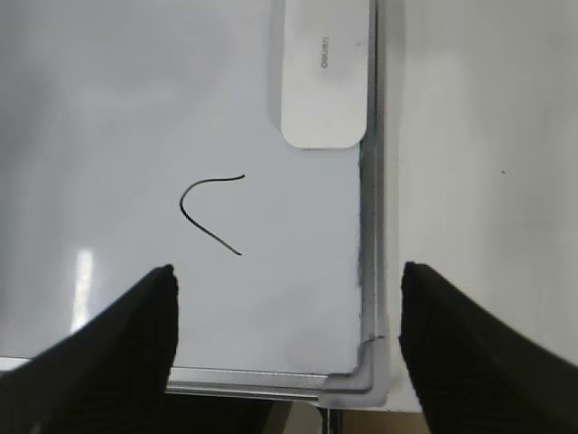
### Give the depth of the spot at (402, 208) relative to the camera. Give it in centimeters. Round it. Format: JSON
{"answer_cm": 34}

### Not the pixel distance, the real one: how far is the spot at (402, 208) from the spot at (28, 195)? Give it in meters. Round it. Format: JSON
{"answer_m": 0.31}

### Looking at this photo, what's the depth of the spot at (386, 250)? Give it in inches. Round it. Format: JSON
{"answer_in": 13}

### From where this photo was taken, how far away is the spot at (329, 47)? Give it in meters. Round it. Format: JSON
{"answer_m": 0.33}

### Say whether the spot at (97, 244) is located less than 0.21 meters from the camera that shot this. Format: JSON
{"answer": false}

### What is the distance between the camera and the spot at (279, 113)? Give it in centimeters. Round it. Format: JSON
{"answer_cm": 35}

